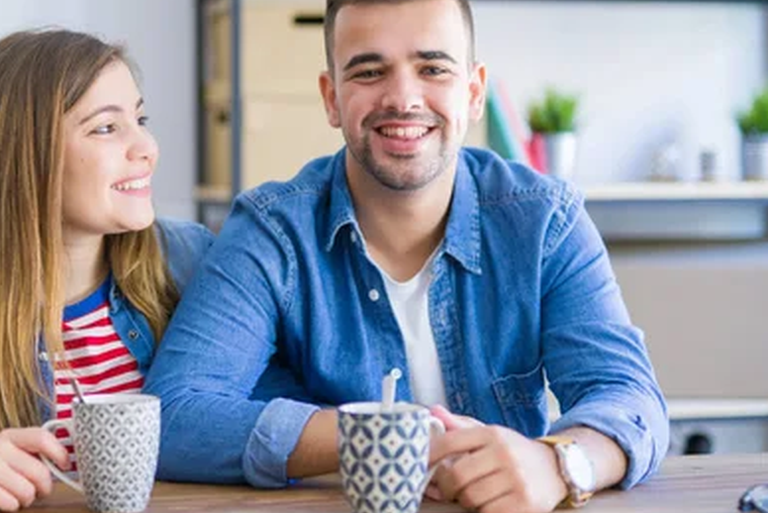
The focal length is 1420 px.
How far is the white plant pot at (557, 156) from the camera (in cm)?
309.6
